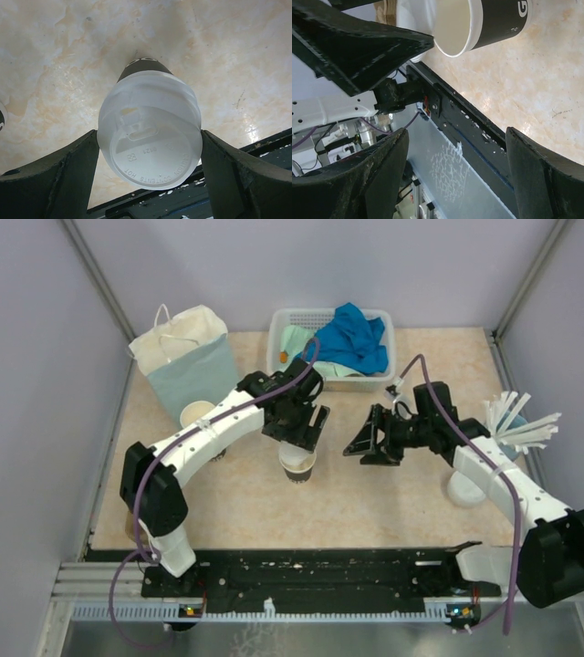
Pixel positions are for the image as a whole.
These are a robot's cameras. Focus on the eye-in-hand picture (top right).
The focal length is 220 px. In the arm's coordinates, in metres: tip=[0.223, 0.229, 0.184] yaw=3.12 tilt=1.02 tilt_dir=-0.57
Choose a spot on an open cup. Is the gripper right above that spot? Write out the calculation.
Open cup: pixel (485, 11)
Spot straight below the gripper: (581, 85)
Gap right in the image: about -0.067 m
Gap up in the image: about 0.077 m
Image right, in the arm's axes = (cos(yaw), sin(yaw)) = (cos(3.12), sin(3.12)) = (-1.000, 0.022)
Image up, in the arm's axes = (-sin(yaw), cos(yaw)) = (-0.022, -1.000)
Move = gap right * image right + gap up * image up = -0.067 * (-1.000, 0.022) + 0.077 * (-0.022, -1.000) = (0.065, -0.078) m
Goal = tip + move = (0.223, 0.229) + (0.065, -0.078) = (0.288, 0.151) m
Length of the move = sqrt(0.065^2 + (-0.078)^2) = 0.102 m
Lined up (within 0.02 m)? 0.102 >= 0.02, so no
